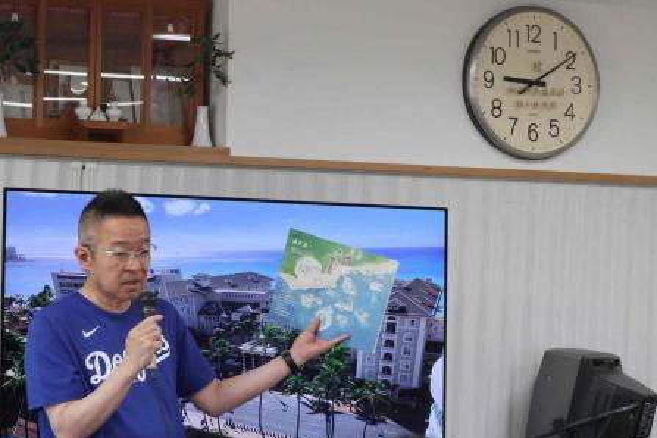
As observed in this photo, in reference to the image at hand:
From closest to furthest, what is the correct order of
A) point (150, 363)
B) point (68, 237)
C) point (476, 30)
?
1. point (150, 363)
2. point (68, 237)
3. point (476, 30)

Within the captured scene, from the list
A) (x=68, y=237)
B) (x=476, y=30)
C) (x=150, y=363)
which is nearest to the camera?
(x=150, y=363)

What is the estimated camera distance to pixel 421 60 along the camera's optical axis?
6595 mm

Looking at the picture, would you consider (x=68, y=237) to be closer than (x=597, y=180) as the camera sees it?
Yes

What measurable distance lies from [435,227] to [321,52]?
0.88 m

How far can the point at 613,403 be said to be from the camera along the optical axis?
6328mm

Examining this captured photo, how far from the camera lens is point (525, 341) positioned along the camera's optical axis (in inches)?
267

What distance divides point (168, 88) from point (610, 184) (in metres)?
2.05

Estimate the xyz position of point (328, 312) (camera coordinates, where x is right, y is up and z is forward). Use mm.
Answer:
(0, -356, 5931)

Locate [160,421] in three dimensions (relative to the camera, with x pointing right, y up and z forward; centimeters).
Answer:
(-44, -53, 408)

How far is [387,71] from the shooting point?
654 centimetres

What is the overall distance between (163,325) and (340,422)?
5.80 ft

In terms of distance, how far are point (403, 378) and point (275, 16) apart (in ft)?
5.11

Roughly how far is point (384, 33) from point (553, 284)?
1350mm

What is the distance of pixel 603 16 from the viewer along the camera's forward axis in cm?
695

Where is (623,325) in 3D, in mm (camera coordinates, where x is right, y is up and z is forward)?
(1332, -480, 6989)

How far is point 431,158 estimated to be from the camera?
6611 millimetres

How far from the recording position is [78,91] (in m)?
6.23

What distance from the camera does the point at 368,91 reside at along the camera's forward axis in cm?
651

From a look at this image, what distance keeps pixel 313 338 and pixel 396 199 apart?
7.14 ft

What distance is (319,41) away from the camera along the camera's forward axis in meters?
6.42

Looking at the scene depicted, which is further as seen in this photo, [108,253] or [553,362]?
[553,362]

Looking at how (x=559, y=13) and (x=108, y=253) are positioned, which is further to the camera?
(x=559, y=13)
